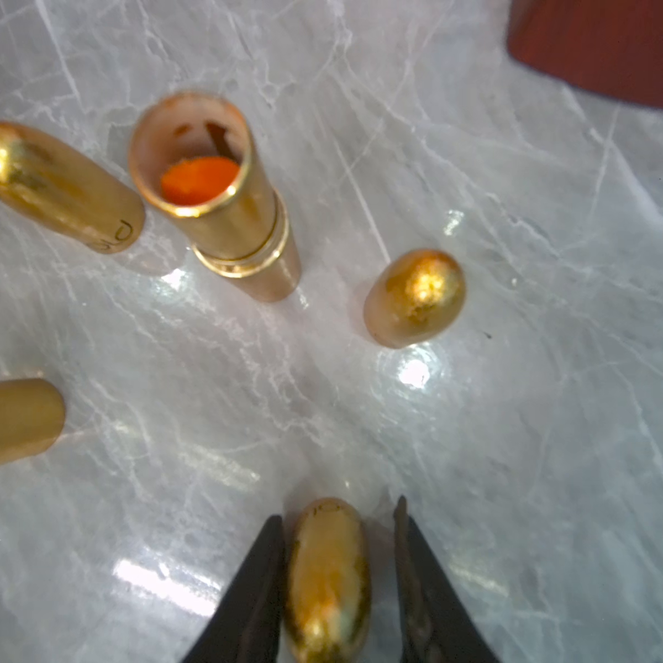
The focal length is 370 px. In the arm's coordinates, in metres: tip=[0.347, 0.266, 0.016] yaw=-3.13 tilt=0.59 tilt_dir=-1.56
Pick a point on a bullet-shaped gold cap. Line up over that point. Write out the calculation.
Bullet-shaped gold cap: at (33, 171)
Going straight down, the gripper lands at: (343, 536)
Offset right in the picture ≈ -0.064 m
Offset up in the picture ≈ 0.076 m
Picture right, in the arm's axes = (cos(yaw), sin(yaw)) = (cos(-3.13), sin(-3.13)) = (-1.000, -0.012)
Picture up, in the arm's axes = (-sin(yaw), cos(yaw)) = (0.012, -1.000)
Move = offset right × picture right + offset up × picture up = -0.064 × (-1.000, -0.012) + 0.076 × (0.012, -1.000) = (0.065, -0.075) m
Target = tip + move = (0.347, 0.266) + (0.065, -0.075) = (0.412, 0.191) m
Length of the move = √(0.065² + (-0.075)²) = 0.099 m
Lined up before the move (within 0.02 m)? 0.099 ≥ 0.02, so no
